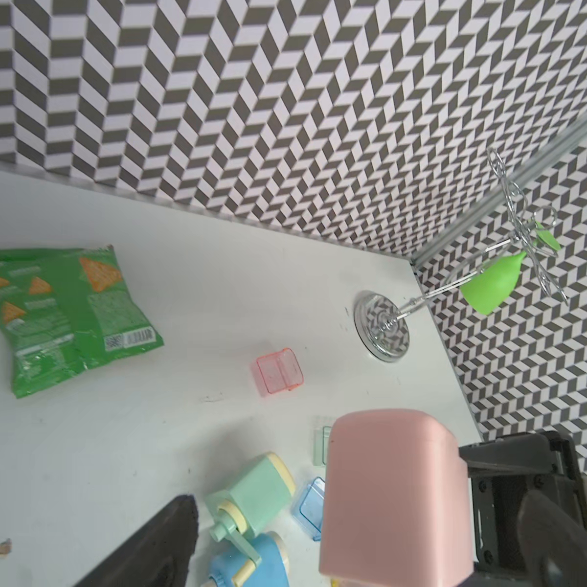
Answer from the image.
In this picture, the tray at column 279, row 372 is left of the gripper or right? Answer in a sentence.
For the tray at column 279, row 372, it's left.

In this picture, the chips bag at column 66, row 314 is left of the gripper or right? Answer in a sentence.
For the chips bag at column 66, row 314, it's left.

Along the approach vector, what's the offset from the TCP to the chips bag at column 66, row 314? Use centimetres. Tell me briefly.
About 24.2 centimetres.

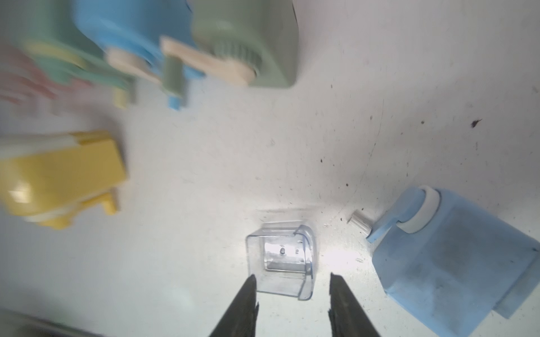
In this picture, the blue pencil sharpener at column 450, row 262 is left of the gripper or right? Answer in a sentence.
For the blue pencil sharpener at column 450, row 262, it's right.

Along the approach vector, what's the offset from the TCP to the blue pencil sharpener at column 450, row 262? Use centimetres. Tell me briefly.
About 2.0 centimetres.

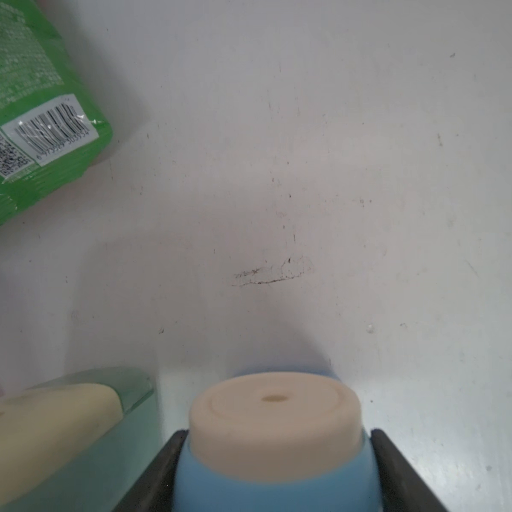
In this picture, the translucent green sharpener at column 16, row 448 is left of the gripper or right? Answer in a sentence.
For the translucent green sharpener at column 16, row 448, it's left.

